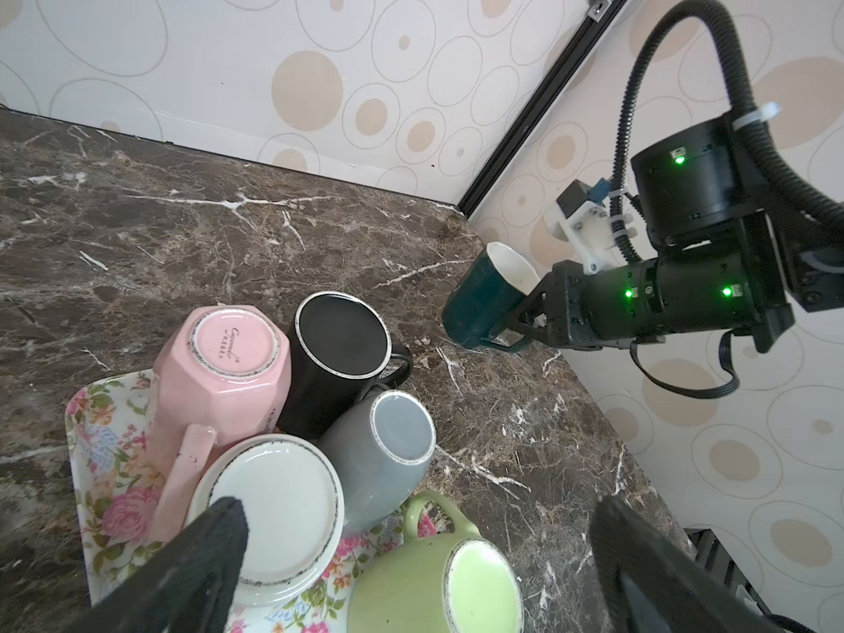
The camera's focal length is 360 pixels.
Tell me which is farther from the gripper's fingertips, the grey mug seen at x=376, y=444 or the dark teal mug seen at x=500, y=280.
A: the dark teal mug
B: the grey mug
A
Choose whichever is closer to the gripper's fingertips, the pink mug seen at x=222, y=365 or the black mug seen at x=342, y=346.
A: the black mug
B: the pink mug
B
